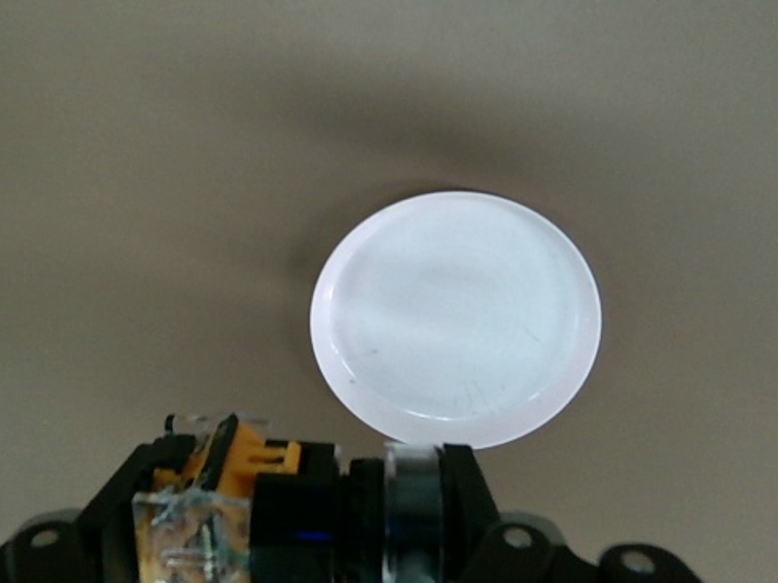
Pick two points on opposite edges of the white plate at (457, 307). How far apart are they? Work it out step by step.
Real span ≈ 18.4 cm
Opposite edges: (310, 319), (599, 319)
Apparent span = 599 − 310 = 289 px
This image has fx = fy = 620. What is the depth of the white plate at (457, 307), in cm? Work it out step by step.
Depth = focal length × real span / apparent span = 620 × 18.4 / 289 = 39.5 cm
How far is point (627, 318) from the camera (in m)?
0.404
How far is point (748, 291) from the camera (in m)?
0.390
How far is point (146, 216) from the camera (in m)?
0.418
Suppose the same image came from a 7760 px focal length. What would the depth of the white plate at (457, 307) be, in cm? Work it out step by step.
Depth = focal length × real span / apparent span = 7760 × 18.4 / 289 = 494.1 cm
